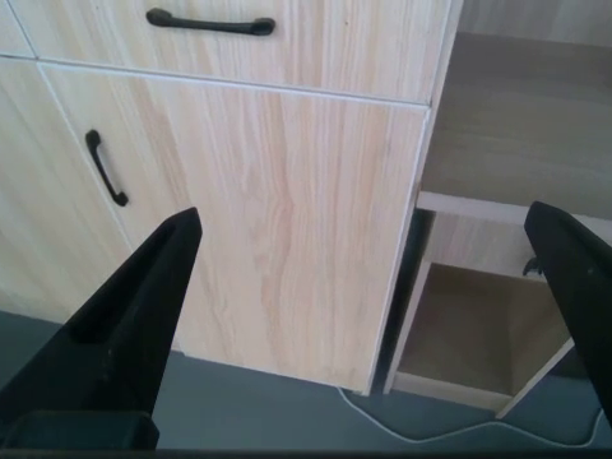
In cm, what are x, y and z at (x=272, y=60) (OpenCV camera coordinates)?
(-3.3, -16.7, 42.3)

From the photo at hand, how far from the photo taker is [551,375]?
1.038 meters

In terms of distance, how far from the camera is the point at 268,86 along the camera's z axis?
445mm

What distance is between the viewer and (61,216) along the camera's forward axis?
2.390 feet

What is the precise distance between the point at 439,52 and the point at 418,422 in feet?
2.887

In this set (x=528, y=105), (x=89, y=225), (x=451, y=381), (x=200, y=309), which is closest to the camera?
(x=528, y=105)

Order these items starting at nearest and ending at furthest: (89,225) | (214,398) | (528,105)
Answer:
(528,105) → (89,225) → (214,398)

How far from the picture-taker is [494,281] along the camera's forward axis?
1.066m

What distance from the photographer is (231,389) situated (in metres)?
1.048

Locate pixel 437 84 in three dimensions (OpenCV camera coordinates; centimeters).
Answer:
(13.1, -14.2, 41.2)

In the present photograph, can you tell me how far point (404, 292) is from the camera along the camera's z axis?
0.785 meters

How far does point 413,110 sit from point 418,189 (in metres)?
0.111

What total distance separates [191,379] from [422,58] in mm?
959

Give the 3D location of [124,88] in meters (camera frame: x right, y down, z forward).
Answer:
(-0.207, -0.160, 0.491)

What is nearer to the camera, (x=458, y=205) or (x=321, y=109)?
(x=321, y=109)

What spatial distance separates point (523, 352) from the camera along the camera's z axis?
0.859m

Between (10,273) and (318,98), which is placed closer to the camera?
(318,98)

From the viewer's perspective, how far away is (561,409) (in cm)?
98.2

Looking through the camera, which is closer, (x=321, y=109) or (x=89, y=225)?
(x=321, y=109)

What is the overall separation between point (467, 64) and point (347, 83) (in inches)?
14.74

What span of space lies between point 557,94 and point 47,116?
2.388 feet

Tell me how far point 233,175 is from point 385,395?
2.423 feet

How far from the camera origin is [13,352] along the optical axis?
3.886ft
